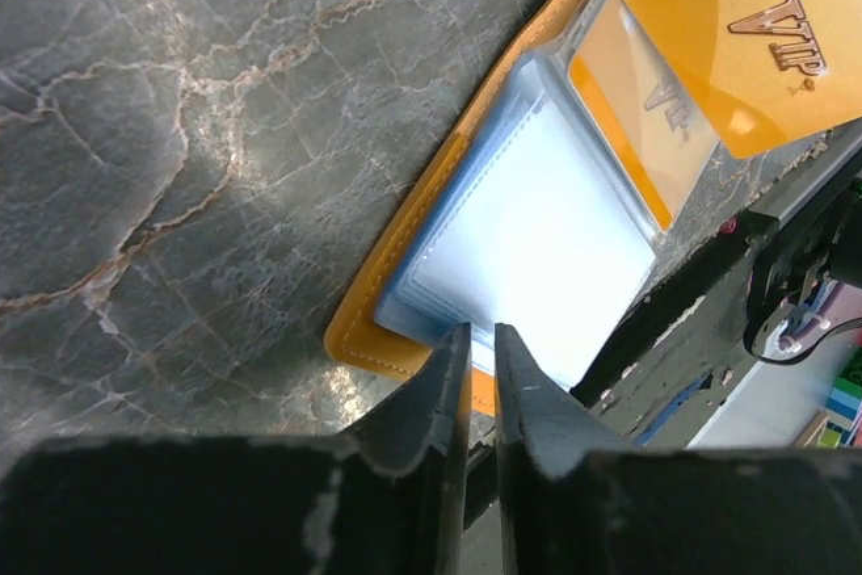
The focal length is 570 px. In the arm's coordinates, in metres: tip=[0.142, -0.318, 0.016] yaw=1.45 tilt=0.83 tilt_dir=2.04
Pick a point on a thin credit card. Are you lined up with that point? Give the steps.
Thin credit card: at (651, 121)
Spot straight below the gripper: (478, 336)
Offset right in the image: about 0.064 m
Offset up in the image: about 0.048 m
Image right, in the arm's axes = (cos(yaw), sin(yaw)) = (cos(1.45), sin(1.45)) = (0.121, 0.993)
Image up, in the arm's axes = (-sin(yaw), cos(yaw)) = (-0.993, 0.121)
Move = offset right * image right + offset up * image up = 0.064 * (0.121, 0.993) + 0.048 * (-0.993, 0.121) = (-0.040, 0.069) m
Target = tip + move = (0.142, -0.318) + (-0.040, 0.069) = (0.102, -0.249) m
Distance to move = sqrt((-0.040)^2 + 0.069^2) = 0.080 m
Lined up (within 0.02 m)? 0.080 >= 0.02, so no
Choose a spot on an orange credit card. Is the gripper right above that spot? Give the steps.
Orange credit card: at (793, 42)
Spot straight below the gripper: (478, 336)
Offset right in the image: about 0.070 m
Offset up in the image: about 0.072 m
Image right, in the arm's axes = (cos(yaw), sin(yaw)) = (cos(1.45), sin(1.45)) = (0.121, 0.993)
Image up, in the arm's axes = (-sin(yaw), cos(yaw)) = (-0.993, 0.121)
Move = offset right * image right + offset up * image up = 0.070 * (0.121, 0.993) + 0.072 * (-0.993, 0.121) = (-0.063, 0.078) m
Target = tip + move = (0.142, -0.318) + (-0.063, 0.078) = (0.079, -0.240) m
Distance to move = sqrt((-0.063)^2 + 0.078^2) = 0.100 m
Lined up (within 0.02 m)? 0.100 >= 0.02, so no
